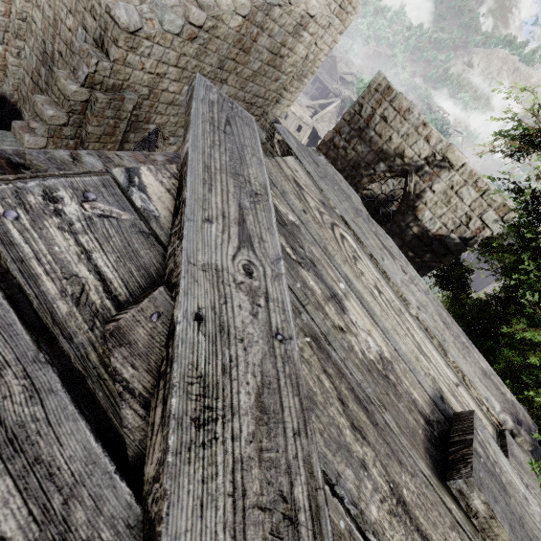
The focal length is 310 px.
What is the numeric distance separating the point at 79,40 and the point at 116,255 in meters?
12.7

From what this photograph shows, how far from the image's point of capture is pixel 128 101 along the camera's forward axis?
10.6 meters

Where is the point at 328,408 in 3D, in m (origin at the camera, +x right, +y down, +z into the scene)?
(0.30, 0.70, 1.54)

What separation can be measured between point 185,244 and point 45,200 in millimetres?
544

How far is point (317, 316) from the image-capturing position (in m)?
1.86

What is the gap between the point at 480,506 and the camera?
5.40ft

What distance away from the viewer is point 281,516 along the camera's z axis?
35.4 inches

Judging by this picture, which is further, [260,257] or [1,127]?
[1,127]

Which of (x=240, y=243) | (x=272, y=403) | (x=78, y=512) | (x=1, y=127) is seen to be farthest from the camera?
(x=1, y=127)

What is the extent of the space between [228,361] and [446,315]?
106 inches

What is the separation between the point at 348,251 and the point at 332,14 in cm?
1638

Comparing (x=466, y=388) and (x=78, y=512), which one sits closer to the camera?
(x=78, y=512)

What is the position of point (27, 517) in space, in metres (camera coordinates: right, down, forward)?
(-0.56, 0.57, 0.69)

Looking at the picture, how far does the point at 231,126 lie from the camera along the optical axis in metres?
2.24

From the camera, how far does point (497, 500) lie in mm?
1693

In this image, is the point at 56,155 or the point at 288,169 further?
the point at 288,169

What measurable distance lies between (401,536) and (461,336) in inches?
82.0

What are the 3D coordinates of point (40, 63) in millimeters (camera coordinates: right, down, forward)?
(-8461, -7596, 11536)

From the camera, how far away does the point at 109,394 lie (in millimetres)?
991

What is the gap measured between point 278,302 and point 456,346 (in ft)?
7.28

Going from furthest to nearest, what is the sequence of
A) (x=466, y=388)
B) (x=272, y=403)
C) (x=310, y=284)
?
(x=466, y=388) → (x=310, y=284) → (x=272, y=403)

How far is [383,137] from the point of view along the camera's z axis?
33.4 ft

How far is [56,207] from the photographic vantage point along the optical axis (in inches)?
47.5
